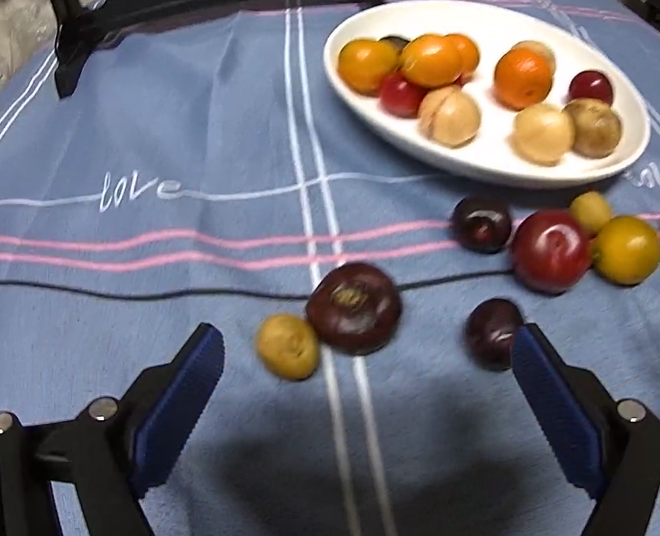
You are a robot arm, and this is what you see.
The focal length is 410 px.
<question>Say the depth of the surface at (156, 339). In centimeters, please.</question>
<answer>about 18.4 cm</answer>
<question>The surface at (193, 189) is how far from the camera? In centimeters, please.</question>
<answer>about 23.5 cm</answer>
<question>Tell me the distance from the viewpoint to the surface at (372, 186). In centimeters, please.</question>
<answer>about 22.6 cm</answer>
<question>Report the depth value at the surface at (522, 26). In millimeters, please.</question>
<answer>about 305 mm</answer>
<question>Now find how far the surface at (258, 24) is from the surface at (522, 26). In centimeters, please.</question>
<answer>about 26.9 cm</answer>
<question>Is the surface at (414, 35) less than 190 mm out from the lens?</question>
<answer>no</answer>
